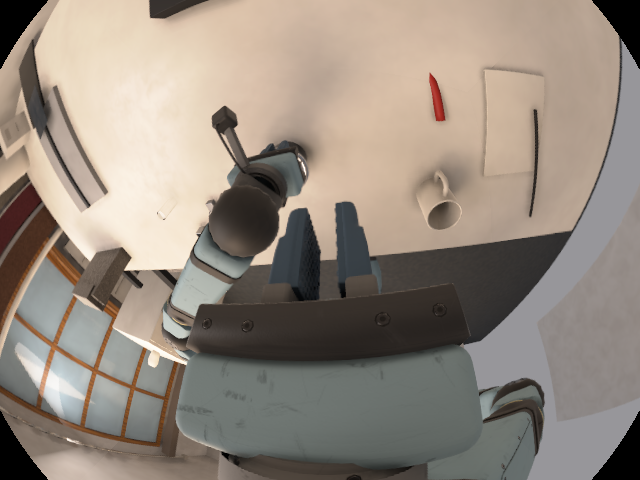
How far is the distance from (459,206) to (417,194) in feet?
0.363

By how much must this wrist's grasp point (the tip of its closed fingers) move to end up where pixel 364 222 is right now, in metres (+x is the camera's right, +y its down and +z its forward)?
(0.113, -0.040, 0.434)

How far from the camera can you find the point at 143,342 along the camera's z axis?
4.540 ft

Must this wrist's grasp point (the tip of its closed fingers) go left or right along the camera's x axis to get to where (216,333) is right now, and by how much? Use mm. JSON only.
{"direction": "left", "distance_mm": 40}

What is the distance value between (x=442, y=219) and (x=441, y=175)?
4.52 inches

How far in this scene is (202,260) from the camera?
218 millimetres

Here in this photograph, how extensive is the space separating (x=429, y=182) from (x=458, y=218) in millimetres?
104

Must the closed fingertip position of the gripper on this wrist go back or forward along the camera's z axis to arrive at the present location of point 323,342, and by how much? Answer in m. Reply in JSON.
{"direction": "back", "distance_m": 0.073}

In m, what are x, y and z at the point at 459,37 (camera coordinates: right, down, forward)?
(0.257, -0.373, 0.216)

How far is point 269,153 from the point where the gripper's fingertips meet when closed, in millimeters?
205

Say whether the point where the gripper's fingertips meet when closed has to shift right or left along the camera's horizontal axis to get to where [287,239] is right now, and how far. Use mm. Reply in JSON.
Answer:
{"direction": "left", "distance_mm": 20}

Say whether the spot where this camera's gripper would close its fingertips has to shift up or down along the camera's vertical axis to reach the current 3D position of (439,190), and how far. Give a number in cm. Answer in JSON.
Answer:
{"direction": "up", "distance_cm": 9.9}

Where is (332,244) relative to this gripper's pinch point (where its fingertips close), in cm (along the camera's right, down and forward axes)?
(3.2, 1.9, 50.3)

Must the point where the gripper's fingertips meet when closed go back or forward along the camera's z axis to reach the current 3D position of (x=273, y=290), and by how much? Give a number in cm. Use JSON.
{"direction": "back", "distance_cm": 5.0}

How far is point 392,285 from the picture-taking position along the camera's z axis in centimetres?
208.1

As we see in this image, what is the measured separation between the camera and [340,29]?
9.85 inches

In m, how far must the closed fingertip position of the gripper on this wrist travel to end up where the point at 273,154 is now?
0.194

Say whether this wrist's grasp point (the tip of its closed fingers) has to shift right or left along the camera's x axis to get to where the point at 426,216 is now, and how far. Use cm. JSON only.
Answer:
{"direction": "right", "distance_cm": 21.8}

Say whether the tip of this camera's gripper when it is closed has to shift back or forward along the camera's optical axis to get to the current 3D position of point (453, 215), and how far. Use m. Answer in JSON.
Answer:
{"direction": "forward", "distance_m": 0.299}

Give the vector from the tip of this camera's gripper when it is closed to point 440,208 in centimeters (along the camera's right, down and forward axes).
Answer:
(29.0, -7.1, 34.3)
